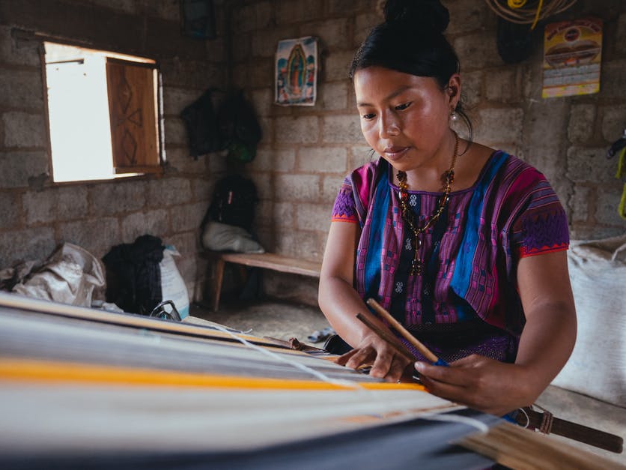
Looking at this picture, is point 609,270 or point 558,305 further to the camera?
point 609,270

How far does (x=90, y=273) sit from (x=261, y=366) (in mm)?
2904

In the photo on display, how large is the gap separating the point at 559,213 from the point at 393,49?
0.57 m

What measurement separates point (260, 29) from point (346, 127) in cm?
125

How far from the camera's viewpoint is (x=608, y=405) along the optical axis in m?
2.64

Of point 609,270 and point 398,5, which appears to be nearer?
point 398,5

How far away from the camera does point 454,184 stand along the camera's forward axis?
1308 millimetres

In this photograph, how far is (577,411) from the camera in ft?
8.44

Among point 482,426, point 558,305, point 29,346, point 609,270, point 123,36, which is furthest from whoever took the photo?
point 123,36

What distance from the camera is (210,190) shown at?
4308 mm

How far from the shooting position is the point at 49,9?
2.83 metres

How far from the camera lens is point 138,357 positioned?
42 centimetres

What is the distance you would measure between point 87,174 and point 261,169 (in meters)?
1.55

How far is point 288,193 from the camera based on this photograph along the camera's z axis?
4.21 meters

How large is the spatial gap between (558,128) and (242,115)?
8.23 feet

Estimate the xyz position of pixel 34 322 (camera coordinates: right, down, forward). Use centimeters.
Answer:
(-27, 9, 43)

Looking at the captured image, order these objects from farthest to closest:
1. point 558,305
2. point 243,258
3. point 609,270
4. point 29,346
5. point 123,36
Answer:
point 243,258 → point 123,36 → point 609,270 → point 558,305 → point 29,346

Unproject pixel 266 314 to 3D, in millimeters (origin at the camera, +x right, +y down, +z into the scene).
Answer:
(-424, 710, 4070)

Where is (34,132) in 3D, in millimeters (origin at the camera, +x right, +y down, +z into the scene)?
(-1807, -666, 2846)

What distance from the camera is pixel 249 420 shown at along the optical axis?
38 centimetres

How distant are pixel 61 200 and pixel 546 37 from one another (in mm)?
3343

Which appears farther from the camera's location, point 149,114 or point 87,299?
point 149,114

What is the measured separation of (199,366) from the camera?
48cm
